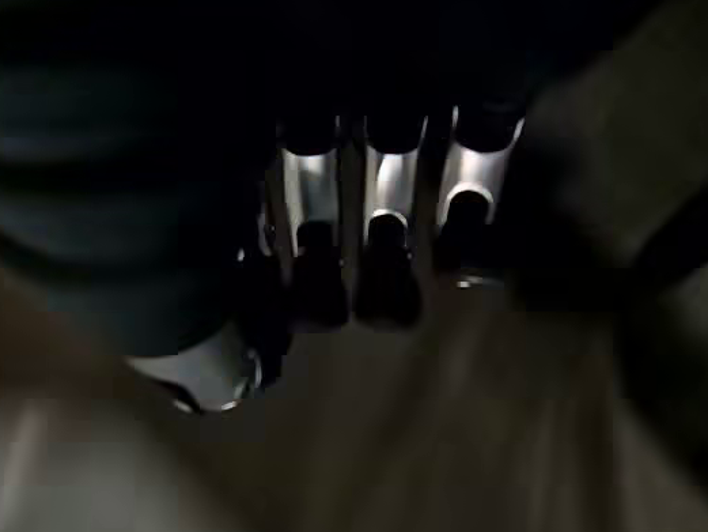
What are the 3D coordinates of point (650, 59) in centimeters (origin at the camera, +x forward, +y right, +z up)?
(13.3, 8.4, 5.8)

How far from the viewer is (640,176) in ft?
0.512

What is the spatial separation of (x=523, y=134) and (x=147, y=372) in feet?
0.460

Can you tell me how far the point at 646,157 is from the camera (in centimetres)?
15.2

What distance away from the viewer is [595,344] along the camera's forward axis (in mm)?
175

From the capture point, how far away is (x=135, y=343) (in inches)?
3.16

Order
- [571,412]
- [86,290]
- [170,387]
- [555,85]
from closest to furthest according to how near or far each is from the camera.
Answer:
[86,290] → [170,387] → [555,85] → [571,412]

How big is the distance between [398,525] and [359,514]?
0.049 ft

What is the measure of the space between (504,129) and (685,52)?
7.8 cm

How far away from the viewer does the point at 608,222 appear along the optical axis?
0.166m

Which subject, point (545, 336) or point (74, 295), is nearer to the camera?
point (74, 295)

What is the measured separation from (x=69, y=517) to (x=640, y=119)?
0.772ft

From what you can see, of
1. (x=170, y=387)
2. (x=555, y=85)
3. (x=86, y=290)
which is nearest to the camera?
(x=86, y=290)

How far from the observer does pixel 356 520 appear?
15.0 centimetres

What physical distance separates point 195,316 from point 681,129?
159 mm

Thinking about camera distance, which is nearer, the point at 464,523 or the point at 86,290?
the point at 86,290

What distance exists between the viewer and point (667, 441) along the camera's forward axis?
0.169m

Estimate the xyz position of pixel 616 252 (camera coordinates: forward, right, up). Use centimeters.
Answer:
(17.1, 10.0, 0.5)

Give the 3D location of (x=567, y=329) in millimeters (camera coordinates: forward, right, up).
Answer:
(176, 86, -26)

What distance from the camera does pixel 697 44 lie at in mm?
133

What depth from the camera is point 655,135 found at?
148 millimetres

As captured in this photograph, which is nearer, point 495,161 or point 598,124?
point 495,161

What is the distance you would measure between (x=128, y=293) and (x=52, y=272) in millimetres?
11
